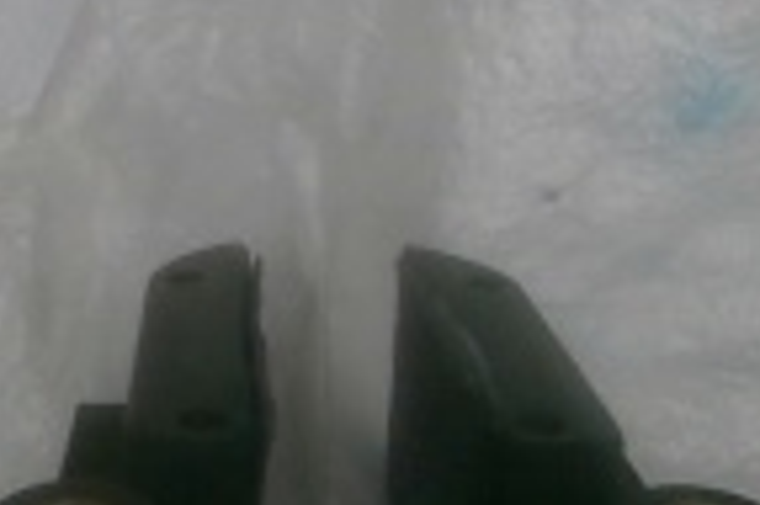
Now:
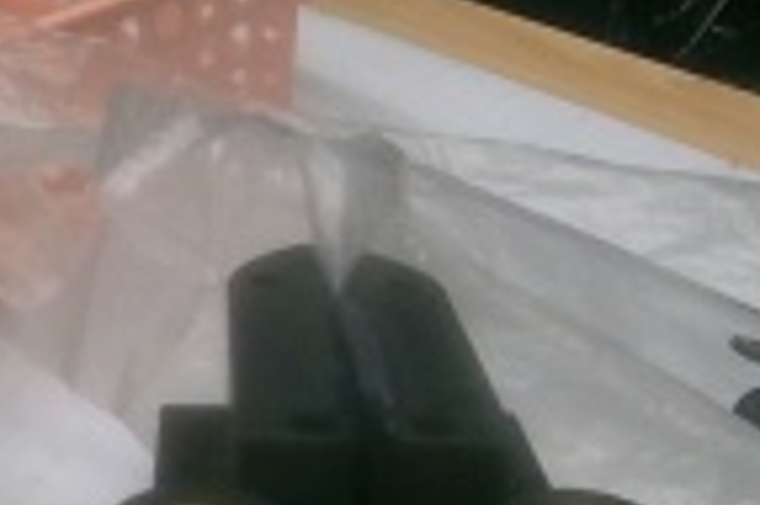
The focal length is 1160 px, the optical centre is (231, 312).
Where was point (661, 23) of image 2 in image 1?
out of view
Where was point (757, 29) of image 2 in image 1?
out of view
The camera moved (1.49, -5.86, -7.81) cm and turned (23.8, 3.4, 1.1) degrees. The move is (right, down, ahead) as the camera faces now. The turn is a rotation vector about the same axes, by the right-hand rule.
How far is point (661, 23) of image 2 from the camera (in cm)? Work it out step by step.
Same point in image 1: out of view, so can't triangulate
Depth ≈ 186.3 cm
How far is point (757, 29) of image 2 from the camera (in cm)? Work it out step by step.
Same point in image 1: out of view, so can't triangulate
Depth ≈ 189.4 cm
